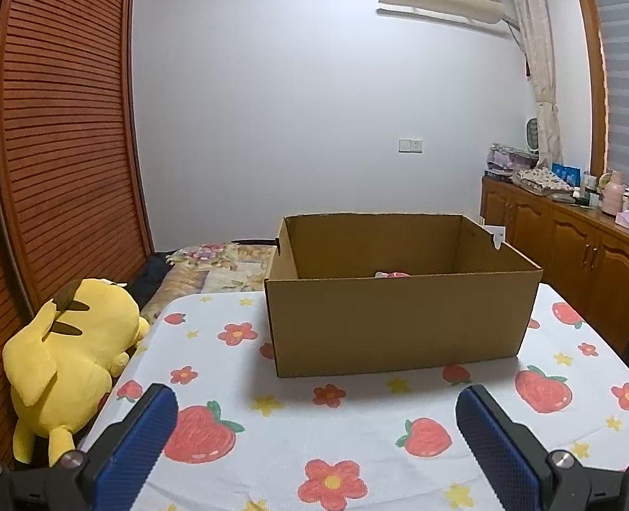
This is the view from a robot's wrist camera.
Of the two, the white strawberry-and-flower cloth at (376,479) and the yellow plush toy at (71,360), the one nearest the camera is the white strawberry-and-flower cloth.
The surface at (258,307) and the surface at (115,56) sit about 1143 millimeters from each other.
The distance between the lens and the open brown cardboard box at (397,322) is 326 millimeters.
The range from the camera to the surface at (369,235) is 533 millimeters.
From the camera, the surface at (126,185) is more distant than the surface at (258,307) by 603 millimeters.
